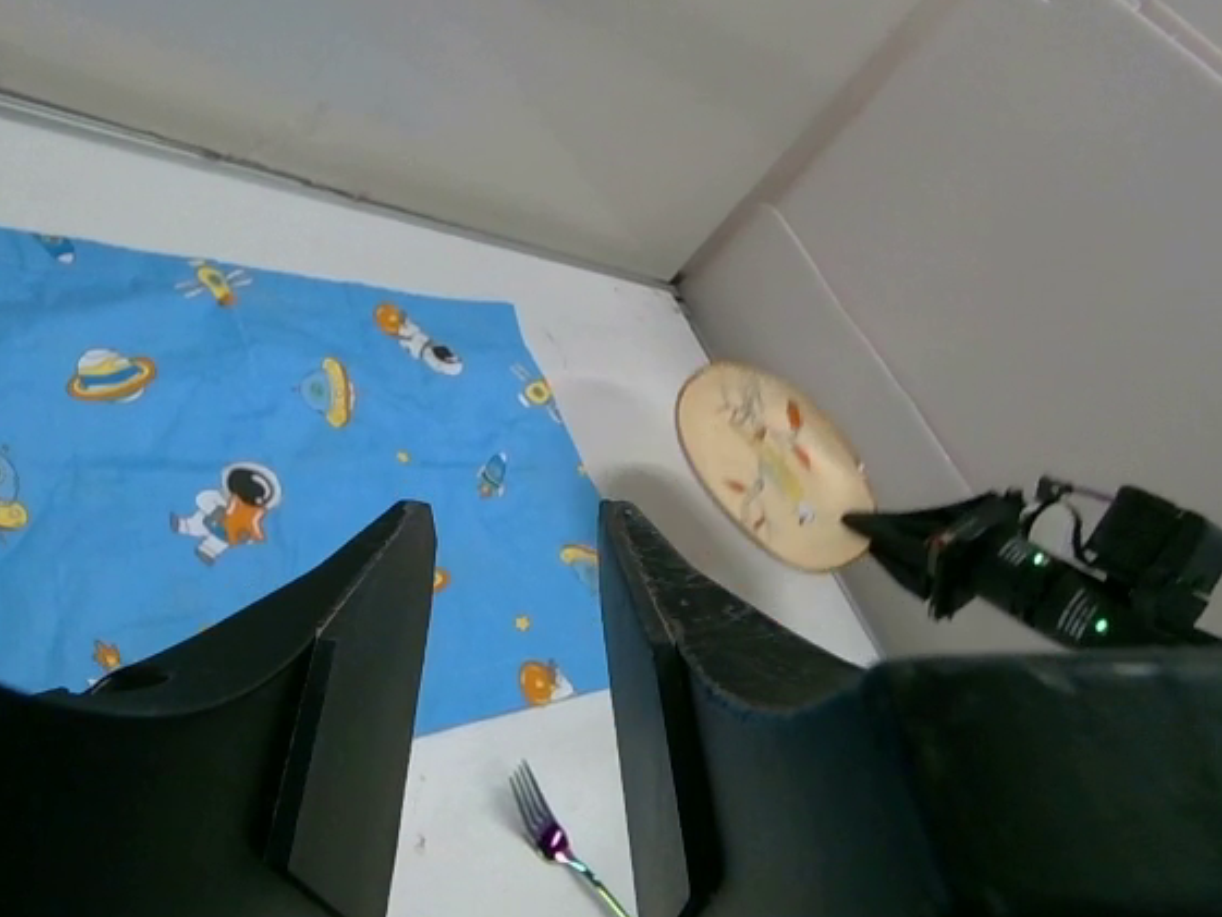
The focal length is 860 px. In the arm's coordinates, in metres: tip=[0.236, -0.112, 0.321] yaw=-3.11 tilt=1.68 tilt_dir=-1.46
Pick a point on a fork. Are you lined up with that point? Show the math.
Fork: pixel (550, 839)
Going straight down, the gripper lands: below the image
Gap right in the image ~ 0.232 m
Gap up in the image ~ 0.091 m
Image right, in the arm's axes = (cos(yaw), sin(yaw)) = (cos(-3.11), sin(-3.11)) = (-1.000, -0.032)
Image up, in the arm's axes = (-sin(yaw), cos(yaw)) = (0.032, -1.000)
Move = gap right * image right + gap up * image up = 0.232 * (-1.000, -0.032) + 0.091 * (0.032, -1.000) = (-0.229, -0.098) m
Goal = tip + move = (0.236, -0.112) + (-0.229, -0.098) = (0.007, -0.210) m
Distance to move = sqrt((-0.229)**2 + (-0.098)**2) = 0.249 m
Lined up (within 0.02 m)? 0.249 >= 0.02, so no
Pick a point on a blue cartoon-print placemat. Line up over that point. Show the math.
Blue cartoon-print placemat: pixel (105, 443)
Going straight down, the gripper lands: below the image
Gap right in the image ~ -0.071 m
Gap up in the image ~ 0.233 m
Image right, in the arm's axes = (cos(yaw), sin(yaw)) = (cos(-3.11), sin(-3.11)) = (-1.000, -0.032)
Image up, in the arm's axes = (-sin(yaw), cos(yaw)) = (0.032, -1.000)
Move = gap right * image right + gap up * image up = -0.071 * (-1.000, -0.032) + 0.233 * (0.032, -1.000) = (0.078, -0.231) m
Goal = tip + move = (0.236, -0.112) + (0.078, -0.231) = (0.314, -0.343) m
Distance to move = sqrt(0.078**2 + (-0.231)**2) = 0.244 m
Lined up already (within 0.02 m)? 0.244 >= 0.02, so no
